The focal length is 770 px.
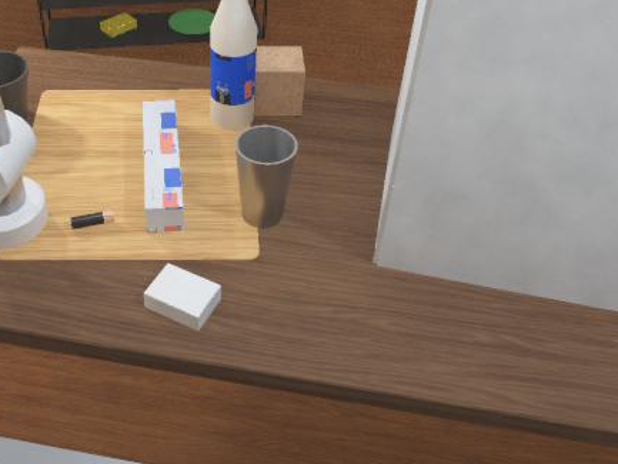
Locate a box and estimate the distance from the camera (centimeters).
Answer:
[183,296], 79.7 centimeters

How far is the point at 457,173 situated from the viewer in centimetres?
77.7

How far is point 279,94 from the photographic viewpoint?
3.426ft

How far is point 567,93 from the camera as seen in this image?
697 millimetres

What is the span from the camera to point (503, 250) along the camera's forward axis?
0.837 metres

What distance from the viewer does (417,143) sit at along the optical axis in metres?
0.759

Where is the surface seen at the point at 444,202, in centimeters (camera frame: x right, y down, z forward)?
(13.6, -3.1, 80.5)

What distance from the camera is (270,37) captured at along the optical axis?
2.652 meters

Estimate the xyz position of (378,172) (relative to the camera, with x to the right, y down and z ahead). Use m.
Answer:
(0.088, -0.077, 1.002)

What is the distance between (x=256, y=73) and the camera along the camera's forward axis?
101.6cm

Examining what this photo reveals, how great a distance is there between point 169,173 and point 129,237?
3.58 inches

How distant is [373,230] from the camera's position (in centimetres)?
92.5
